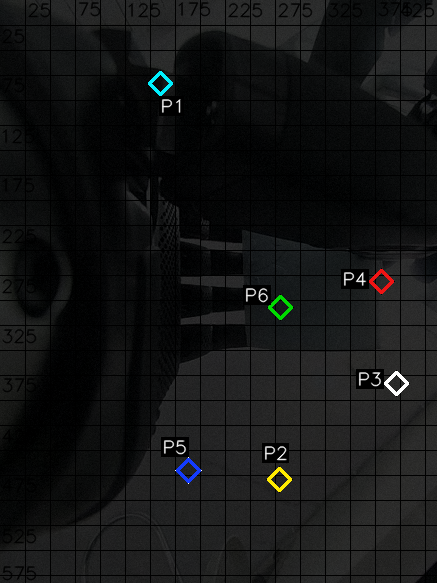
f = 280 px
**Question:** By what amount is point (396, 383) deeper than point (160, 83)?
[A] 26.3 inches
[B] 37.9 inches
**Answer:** A

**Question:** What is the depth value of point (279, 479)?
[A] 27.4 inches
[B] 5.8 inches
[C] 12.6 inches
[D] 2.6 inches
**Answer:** A

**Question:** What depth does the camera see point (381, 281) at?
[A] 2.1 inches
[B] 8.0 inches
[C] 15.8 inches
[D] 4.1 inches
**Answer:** D

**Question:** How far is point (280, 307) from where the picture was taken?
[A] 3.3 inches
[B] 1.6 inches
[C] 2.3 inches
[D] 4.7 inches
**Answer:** D

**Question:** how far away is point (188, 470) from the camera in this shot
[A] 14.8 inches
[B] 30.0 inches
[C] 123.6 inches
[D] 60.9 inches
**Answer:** B

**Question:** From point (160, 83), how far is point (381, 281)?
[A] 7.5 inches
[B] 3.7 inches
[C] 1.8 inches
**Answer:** B

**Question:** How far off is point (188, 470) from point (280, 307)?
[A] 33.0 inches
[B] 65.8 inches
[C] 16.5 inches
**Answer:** A

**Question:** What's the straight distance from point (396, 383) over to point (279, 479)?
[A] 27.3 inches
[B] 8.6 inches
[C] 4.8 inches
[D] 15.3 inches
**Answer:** D

